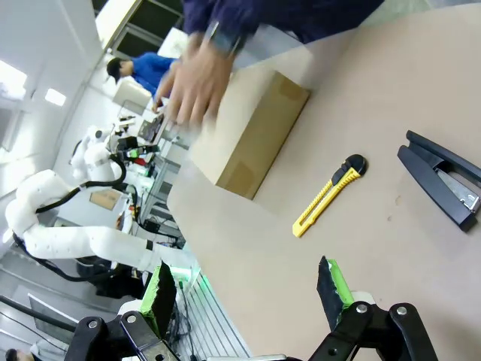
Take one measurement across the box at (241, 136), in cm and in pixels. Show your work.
True size ≈ 24.1 cm
Edge pixels: (215, 184), (278, 72)
Size in pixels = √((278 - 215)² + (184 - 72)²) = 129 px
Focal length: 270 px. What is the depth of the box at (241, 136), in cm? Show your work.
Depth = focal length · true size / size in pixels = 270 · 24.1 / 129 = 50.4 cm
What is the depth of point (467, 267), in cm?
17.8
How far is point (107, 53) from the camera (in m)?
5.059
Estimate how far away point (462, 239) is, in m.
0.193
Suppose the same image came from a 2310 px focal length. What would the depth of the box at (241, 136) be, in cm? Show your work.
Depth = focal length · true size / size in pixels = 2310 · 24.1 / 129 = 431.6 cm
